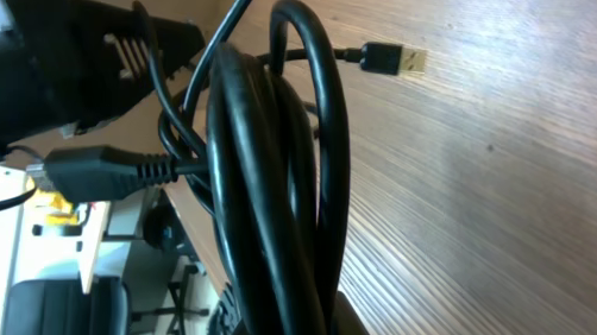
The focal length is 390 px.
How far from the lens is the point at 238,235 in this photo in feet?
0.21

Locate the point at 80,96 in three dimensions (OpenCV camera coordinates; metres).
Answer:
(-0.114, -0.037, 0.202)

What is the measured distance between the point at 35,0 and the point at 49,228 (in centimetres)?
244.5

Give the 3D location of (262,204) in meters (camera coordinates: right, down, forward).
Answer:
(-0.006, 0.006, 0.062)

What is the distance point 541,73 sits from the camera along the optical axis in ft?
0.87

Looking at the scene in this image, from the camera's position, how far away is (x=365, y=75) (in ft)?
1.33

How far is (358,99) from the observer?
0.41 meters

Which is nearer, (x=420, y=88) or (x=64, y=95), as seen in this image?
(x=64, y=95)

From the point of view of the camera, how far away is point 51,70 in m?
0.19

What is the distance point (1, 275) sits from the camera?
233.2 centimetres

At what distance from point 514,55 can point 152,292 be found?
9.658 ft

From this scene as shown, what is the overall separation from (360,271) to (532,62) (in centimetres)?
23.4

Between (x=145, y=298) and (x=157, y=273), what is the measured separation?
0.674 feet

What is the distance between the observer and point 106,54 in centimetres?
21.1

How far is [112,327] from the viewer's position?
7.405 ft

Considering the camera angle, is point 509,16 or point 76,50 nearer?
point 76,50

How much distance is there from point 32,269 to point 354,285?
260.6cm

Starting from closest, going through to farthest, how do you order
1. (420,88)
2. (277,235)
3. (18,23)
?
(277,235) → (18,23) → (420,88)

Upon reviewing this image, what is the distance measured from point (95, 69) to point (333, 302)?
0.19 metres

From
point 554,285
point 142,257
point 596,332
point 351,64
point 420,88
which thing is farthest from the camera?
point 142,257

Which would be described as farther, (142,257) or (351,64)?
(142,257)

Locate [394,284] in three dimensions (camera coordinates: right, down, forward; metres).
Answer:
(0.087, 0.106, 0.346)

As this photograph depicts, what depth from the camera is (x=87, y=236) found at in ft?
6.94
